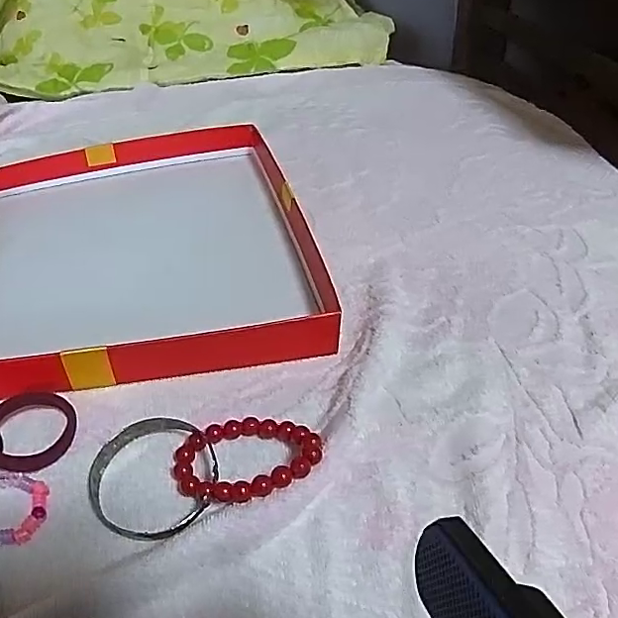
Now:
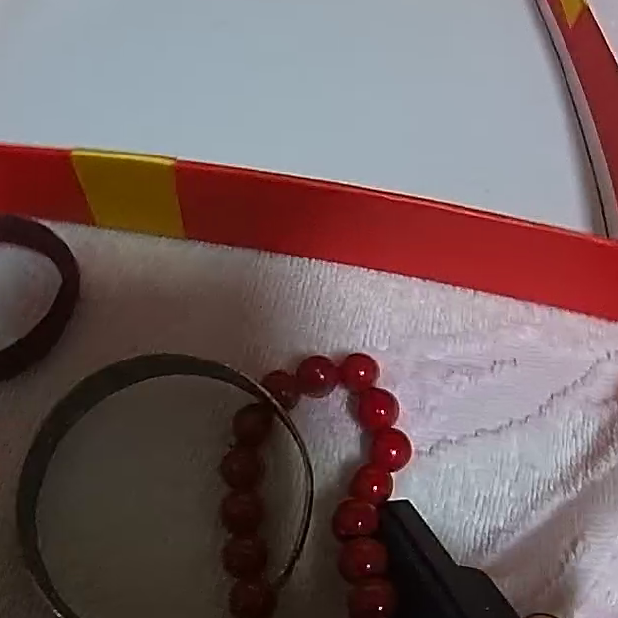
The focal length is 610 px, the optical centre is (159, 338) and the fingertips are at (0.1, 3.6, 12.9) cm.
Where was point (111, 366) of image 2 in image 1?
[102, 442]
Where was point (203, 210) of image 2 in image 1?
[123, 367]
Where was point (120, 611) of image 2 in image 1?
[150, 523]
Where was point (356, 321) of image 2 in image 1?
[204, 394]
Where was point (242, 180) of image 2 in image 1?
[138, 348]
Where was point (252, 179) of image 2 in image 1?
[142, 347]
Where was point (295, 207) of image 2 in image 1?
[168, 353]
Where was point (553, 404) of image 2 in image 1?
[305, 396]
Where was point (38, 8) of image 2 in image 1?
out of view
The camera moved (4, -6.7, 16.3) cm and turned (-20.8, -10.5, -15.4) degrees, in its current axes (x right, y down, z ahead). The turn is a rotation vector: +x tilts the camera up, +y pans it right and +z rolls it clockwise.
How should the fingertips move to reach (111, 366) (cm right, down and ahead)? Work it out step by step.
Match in image 1: (102, 442)
Lens distortion: small
Corrected for the turn = (102, 442) rotated by (20.8, 10.5, 15.4) degrees = (218, 216)
Disparity in y = 216 - 366 = -150 px
Pixels from centre = 216 - 338 = -122 px
Depth = (focal length * move down - pixels from centre * move ahead) / disparity = (610 * (-6.7) - (-122) * 16.3) / (-150) = (-4087 - (-1988.6)) / (-150) = -2098.4 / (-150) = 14.0 cm
Right of the camera = (x - centre x) * depth / focal length = (111 - 159) * 14.0 / 610 = -1.1 cm
Down from the camera = (y - centre y) * depth / focal length = (366 - 338) * 14.0 / 610 = 0.6 cm
Offset = (right, down, depth) - fingertips = (-1.1, 0.6, 14.0) - (0.1, 3.6, 12.9) = (-1.2, -3.0, 1.1) cm
Is that point where the fingertips would close? no
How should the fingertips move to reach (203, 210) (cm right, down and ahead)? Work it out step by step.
Match in image 1: (123, 367)
Lens distortion: small
Corrected for the turn = (123, 367) rotated by (20.8, 10.5, 15.4) degrees = (261, 145)
Disparity in y = 145 - 210 = -65 px
Pixels from centre = 145 - 338 = -193 px
Depth = (focal length * move down - pixels from centre * move ahead) / disparity = (610 * (-6.7) - (-193) * 16.3) / (-65) = (-4087 - (-3145.9)) / (-65) = -941.1 / (-65) = 14.5 cm
Right of the camera = (x - centre x) * depth / focal length = (203 - 159) * 14.5 / 610 = 1.0 cm
Down from the camera = (y - centre y) * depth / focal length = (210 - 338) * 14.5 / 610 = -3.0 cm
Offset = (right, down, depth) - fingertips = (1.0, -3.0, 14.5) - (0.1, 3.6, 12.9) = (0.9, -6.6, 1.6) cm
Is that point where the fingertips would close? no
